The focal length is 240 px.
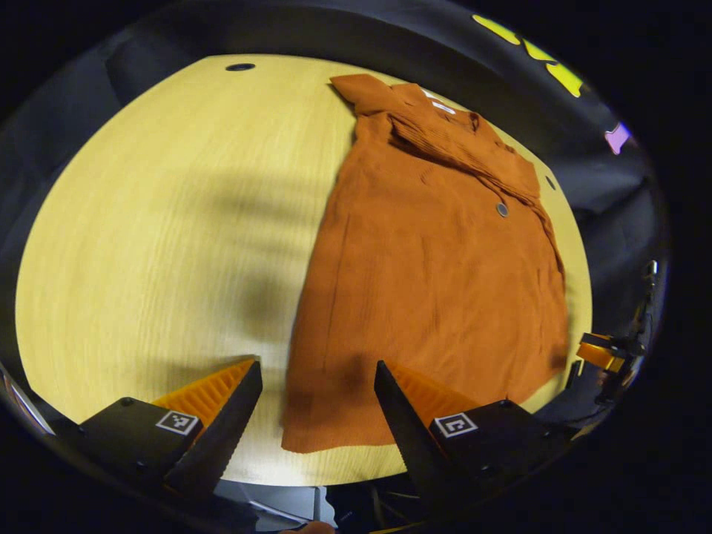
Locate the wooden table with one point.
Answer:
[163,222]

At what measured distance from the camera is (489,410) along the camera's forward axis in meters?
0.066

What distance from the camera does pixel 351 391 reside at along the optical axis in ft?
0.461

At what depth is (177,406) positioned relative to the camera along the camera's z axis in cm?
6.0

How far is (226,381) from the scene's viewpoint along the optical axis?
0.092 m

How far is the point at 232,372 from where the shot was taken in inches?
3.97

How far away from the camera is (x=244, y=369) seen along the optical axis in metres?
0.106

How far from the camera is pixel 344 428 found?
0.427ft
